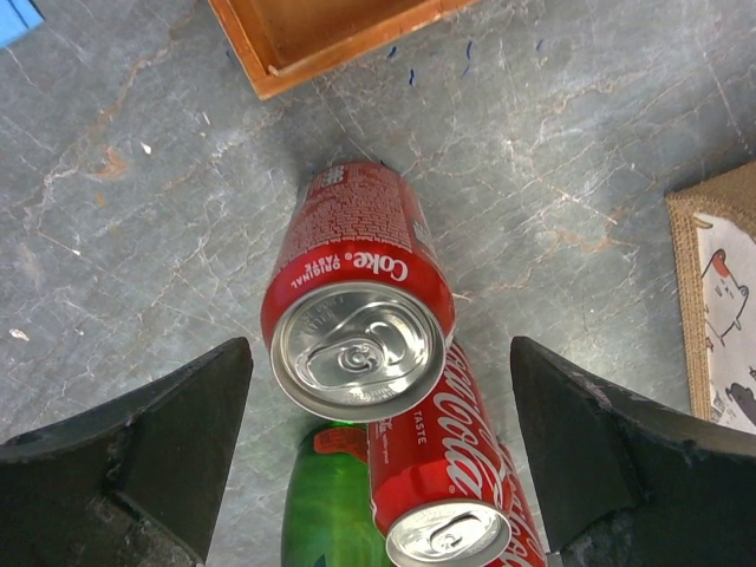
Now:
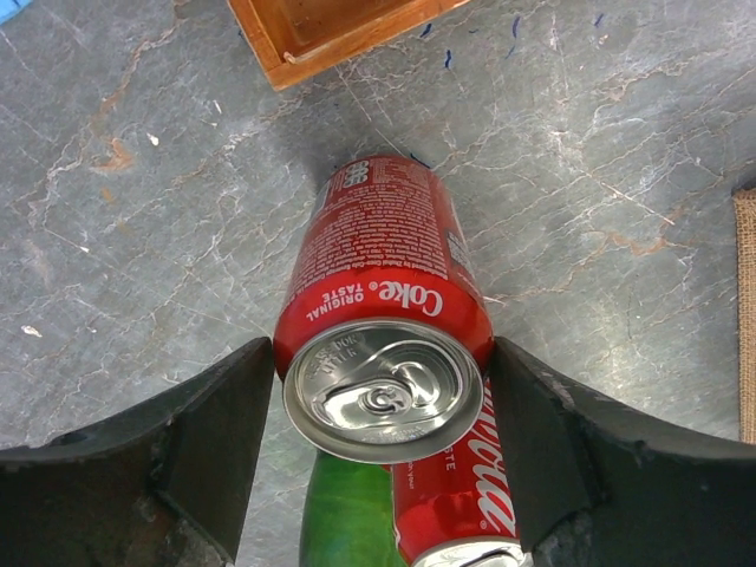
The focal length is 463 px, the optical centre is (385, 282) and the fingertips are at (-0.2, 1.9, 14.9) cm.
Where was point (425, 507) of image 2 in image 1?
[399, 477]
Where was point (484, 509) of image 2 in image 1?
[453, 476]
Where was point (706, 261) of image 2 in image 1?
[648, 257]
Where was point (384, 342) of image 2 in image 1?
[359, 304]
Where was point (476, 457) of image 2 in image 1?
[445, 432]
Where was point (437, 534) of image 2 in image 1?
[410, 499]
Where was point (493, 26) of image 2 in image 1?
[449, 49]
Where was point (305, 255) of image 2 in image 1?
[288, 241]
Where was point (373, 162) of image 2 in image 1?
[348, 166]
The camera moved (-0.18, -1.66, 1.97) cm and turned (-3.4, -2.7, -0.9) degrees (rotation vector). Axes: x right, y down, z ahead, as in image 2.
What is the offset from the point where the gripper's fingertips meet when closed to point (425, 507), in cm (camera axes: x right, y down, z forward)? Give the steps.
Match in image 1: (399, 477)
Lens distortion: small
With the camera's turn undone = (399, 477) rotated by (3.4, 2.7, 0.9) degrees = (418, 446)
Shift in y = 446 − 507 = -61 px
Pixels from centre = 446 − 282 = 164 px
Depth = (focal length × move down − pixels from centre × move ahead) / shift = (463 × (-1.66) − 164 × 1.97) / (-61) = (-768.58 − 323.08) / (-61) = -1091.66 / (-61) = 17.9 cm
Right of the camera = (x − centre x) × depth / focal length = (425 − 385) × 17.9 / 463 = 1.5 cm
Down from the camera = (y − centre y) × depth / focal length = (507 − 282) × 17.9 / 463 = 8.7 cm
From the fingertips = (right, down, depth) − fingertips = (1.5, 8.7, 17.9) − (-0.2, 1.9, 14.9) = (1.7, 6.8, 3.0) cm
Between the fingers? no
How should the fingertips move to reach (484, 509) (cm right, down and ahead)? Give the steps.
Match in image 1: (453, 476)
Lens distortion: small
With the camera's turn undone = (453, 476) rotated by (3.4, 2.7, 0.9) degrees = (471, 447)
Shift in y = 447 − 509 = -62 px
Pixels from centre = 447 − 282 = 165 px
Depth = (focal length × move down − pixels from centre × move ahead) / shift = (463 × (-1.66) − 165 × 1.97) / (-62) = (-768.58 − 325.05) / (-62) = -1093.63 / (-62) = 17.6 cm
Right of the camera = (x − centre x) × depth / focal length = (484 − 385) × 17.6 / 463 = 3.8 cm
Down from the camera = (y − centre y) × depth / focal length = (509 − 282) × 17.6 / 463 = 8.6 cm
From the fingertips = (right, down, depth) − fingertips = (3.8, 8.6, 17.6) − (-0.2, 1.9, 14.9) = (4.0, 6.7, 2.7) cm
Between the fingers? no
